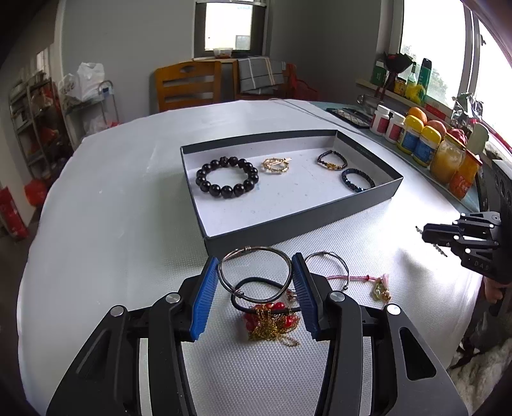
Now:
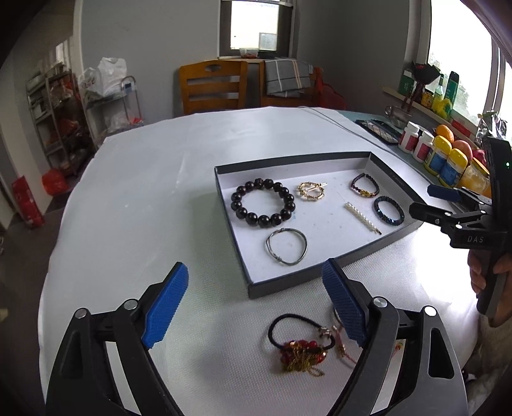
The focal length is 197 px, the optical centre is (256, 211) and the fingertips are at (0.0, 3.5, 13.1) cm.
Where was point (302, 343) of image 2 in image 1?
[268, 306]
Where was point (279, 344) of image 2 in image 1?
[244, 307]
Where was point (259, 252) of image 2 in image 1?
[221, 218]
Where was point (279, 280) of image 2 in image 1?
[236, 234]
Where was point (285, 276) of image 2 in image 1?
[242, 229]
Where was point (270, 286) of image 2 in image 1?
[226, 240]
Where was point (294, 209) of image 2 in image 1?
[258, 181]
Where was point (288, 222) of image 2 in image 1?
[252, 192]
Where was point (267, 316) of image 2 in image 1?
[230, 279]
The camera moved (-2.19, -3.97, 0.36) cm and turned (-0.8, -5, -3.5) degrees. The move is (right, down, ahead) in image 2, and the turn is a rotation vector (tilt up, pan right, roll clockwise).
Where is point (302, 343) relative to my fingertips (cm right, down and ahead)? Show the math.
In image 1: (268, 306)
Lens distortion: too large to triangulate
Depth by eye: about 13.3 cm
Right of the camera: about 3.9 cm
Down from the camera: about 10.9 cm
Offset = (right, down, depth) - fingertips = (3.9, 10.9, 13.3) - (0.0, 3.5, 13.1) = (3.9, 7.4, 0.2) cm
If I closed now, would that point be between the fingertips? no
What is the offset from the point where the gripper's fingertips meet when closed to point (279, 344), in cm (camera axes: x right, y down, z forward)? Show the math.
In image 1: (244, 307)
Lens distortion: too large to triangulate
Depth by eye: about 13.7 cm
Right of the camera: about 2.0 cm
Down from the camera: about 11.1 cm
Offset = (right, down, depth) - fingertips = (2.0, 11.1, 13.7) - (0.0, 3.5, 13.1) = (2.0, 7.6, 0.6) cm
If I closed now, would that point be between the fingertips? no
